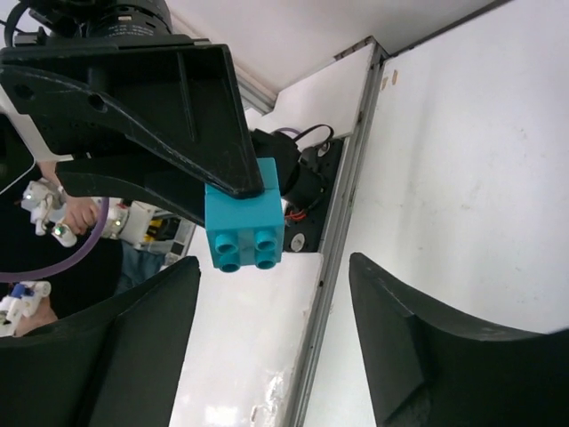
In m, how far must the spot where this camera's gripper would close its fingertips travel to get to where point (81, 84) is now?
0.12

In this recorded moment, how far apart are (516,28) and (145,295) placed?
1.694 ft

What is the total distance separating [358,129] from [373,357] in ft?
1.66

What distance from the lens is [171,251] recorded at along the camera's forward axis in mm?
896

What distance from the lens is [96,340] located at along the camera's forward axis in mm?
70

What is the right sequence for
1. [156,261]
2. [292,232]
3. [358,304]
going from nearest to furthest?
[358,304] < [292,232] < [156,261]

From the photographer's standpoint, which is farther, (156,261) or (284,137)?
(156,261)

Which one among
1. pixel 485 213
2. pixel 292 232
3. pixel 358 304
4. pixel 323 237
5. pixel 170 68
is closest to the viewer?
pixel 358 304

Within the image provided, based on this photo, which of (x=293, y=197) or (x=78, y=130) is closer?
(x=78, y=130)

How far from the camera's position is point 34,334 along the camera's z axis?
0.07 m

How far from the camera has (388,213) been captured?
45.2 centimetres

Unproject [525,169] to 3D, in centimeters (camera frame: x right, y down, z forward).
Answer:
(23.7, -4.6, 34.3)

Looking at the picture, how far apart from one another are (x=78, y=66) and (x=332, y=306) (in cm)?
38.6

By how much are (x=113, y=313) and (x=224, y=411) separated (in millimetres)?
518

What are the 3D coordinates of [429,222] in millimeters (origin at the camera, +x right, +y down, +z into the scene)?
(164, 8, 401)

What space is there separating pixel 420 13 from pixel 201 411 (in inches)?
29.60

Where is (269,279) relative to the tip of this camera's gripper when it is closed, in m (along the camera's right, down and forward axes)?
(-0.022, 0.085, 0.428)

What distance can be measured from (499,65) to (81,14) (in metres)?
0.43

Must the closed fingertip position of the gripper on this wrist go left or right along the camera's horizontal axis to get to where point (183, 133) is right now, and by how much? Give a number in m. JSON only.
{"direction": "left", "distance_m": 0.040}

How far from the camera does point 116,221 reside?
107.3 cm

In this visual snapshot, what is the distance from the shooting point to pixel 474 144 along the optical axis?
1.306 ft

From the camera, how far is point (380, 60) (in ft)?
2.06

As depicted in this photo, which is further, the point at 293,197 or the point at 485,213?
the point at 293,197

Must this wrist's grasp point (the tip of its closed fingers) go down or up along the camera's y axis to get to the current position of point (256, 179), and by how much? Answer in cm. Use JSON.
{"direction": "up", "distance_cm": 3.5}

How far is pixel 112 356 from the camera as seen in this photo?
0.249 ft

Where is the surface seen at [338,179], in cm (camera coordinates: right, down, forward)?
(8.0, -5.7, 54.5)

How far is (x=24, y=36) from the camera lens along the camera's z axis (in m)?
0.16
